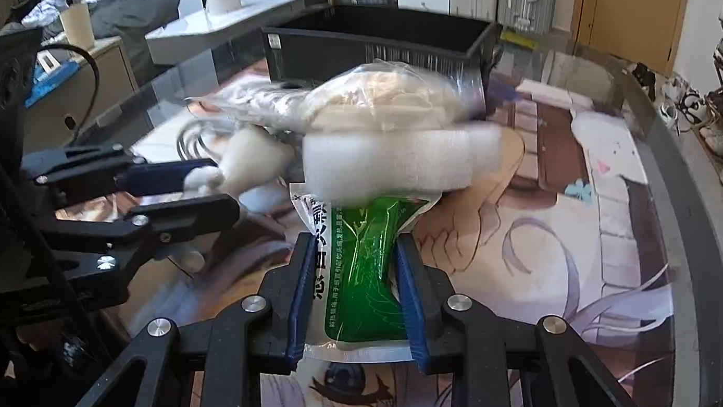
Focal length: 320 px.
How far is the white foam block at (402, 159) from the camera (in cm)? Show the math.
Actual size ≈ 2.3 cm
Endpoints: (401, 131), (404, 192)
Apparent size = √((404 − 401)² + (192 − 131)²) = 61 px
Distance = focal length × actual size ÷ apparent size = 320 × 2.3 ÷ 61 = 12.1 cm
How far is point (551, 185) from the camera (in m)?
0.19
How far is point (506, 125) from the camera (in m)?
0.25
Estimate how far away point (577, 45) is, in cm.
47.2
